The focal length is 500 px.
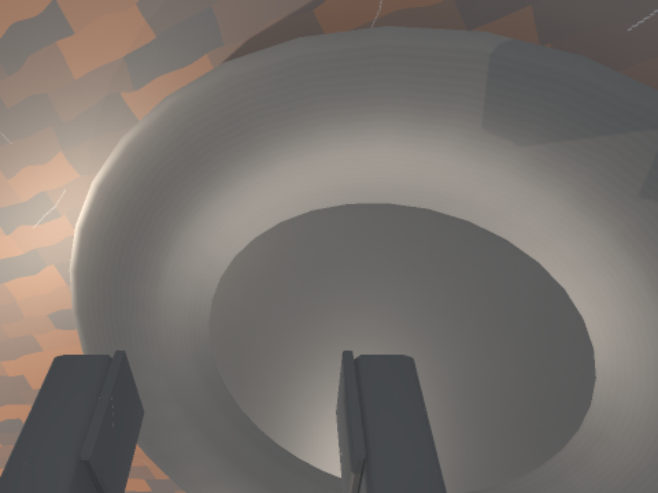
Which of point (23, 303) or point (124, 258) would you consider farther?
point (23, 303)

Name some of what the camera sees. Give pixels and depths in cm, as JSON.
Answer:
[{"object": "plate", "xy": [420, 249], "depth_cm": 15.5}]

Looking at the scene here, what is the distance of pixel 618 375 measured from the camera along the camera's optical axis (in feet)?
0.525

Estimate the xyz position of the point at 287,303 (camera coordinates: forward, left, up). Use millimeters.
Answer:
(177, 15, -20)

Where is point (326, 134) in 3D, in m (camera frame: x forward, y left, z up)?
(0.135, 0.001, 0.030)

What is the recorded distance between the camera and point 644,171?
120 millimetres

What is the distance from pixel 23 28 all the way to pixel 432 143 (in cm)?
13.1

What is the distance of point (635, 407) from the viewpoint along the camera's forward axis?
16.2cm

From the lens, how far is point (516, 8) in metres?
0.122

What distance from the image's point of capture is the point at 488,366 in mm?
171

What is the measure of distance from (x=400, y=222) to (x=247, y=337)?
0.078 meters

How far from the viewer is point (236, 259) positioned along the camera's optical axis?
0.565 ft

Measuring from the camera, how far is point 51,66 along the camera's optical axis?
155 mm

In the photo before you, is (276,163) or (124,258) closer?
(276,163)

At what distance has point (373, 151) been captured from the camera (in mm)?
136

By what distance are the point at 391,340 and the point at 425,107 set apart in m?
0.084

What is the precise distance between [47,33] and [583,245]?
0.557ft
